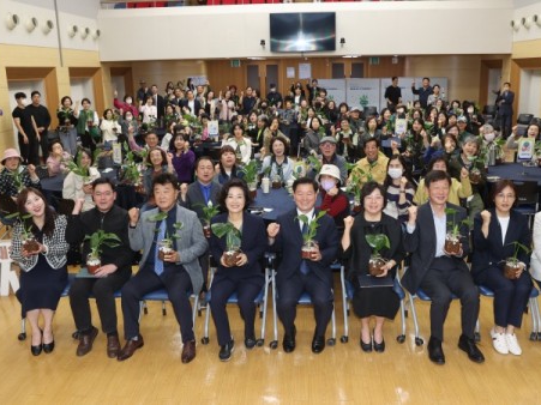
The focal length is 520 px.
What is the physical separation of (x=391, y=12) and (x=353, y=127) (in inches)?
273

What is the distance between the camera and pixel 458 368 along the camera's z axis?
4124 millimetres

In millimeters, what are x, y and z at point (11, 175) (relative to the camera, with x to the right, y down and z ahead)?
(-3259, -339, 6594)

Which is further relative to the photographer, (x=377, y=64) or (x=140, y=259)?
(x=377, y=64)

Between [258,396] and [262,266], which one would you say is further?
[262,266]

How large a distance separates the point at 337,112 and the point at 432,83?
6.64 m

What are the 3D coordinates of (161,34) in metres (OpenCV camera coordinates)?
(-3.45, -5.33, 16.57)

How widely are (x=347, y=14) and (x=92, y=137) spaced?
910 centimetres

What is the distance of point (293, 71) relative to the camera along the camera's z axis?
1900 cm

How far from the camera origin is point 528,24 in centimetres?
1458

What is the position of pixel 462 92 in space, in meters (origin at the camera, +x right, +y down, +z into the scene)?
(6.97, -3.98, 18.96)

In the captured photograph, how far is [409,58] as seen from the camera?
1889cm

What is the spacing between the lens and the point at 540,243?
14.2ft

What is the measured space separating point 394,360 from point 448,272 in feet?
2.80

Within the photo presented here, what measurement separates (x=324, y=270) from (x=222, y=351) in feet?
3.58

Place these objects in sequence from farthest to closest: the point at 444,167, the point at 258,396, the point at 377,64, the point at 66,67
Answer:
the point at 377,64 > the point at 66,67 > the point at 444,167 > the point at 258,396

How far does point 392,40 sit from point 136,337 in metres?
14.3

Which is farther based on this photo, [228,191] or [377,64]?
[377,64]

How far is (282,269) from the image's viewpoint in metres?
4.48

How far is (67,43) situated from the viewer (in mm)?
14598

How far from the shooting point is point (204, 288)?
15.3ft

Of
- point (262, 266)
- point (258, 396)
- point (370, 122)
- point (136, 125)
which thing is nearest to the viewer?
point (258, 396)

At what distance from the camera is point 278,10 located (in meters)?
16.4
